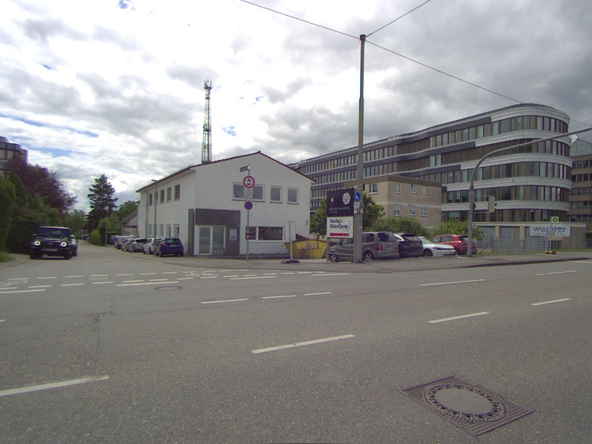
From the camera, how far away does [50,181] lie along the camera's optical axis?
38159 millimetres

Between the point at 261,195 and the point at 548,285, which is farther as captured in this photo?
the point at 261,195

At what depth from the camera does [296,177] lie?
33569mm

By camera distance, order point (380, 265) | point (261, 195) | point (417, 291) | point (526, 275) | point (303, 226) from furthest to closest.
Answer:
point (303, 226) → point (261, 195) → point (380, 265) → point (526, 275) → point (417, 291)

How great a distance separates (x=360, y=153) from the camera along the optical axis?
1677 centimetres

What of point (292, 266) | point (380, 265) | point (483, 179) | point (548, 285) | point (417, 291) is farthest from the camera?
point (483, 179)

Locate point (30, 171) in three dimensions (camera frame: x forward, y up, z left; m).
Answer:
(37.46, 4.86, 26.53)

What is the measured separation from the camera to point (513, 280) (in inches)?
421

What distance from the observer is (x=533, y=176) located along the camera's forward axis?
2143 inches

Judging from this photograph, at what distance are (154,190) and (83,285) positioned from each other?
110ft

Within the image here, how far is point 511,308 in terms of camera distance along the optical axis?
6.55 m

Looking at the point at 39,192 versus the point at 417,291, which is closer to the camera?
the point at 417,291

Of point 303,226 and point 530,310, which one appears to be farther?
point 303,226

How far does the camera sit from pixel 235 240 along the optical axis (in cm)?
3020

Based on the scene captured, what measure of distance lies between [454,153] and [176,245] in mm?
54086

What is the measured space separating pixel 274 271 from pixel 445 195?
60.5 m

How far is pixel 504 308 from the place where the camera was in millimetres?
6615

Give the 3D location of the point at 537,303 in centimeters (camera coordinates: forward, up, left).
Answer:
(701, -154, -475)

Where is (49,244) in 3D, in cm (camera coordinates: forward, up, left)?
(2186, -126, 1443)

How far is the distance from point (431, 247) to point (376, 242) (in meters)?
4.76

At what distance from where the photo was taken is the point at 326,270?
528 inches

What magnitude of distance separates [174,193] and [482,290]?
98.8 ft

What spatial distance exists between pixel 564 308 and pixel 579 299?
3.79 ft
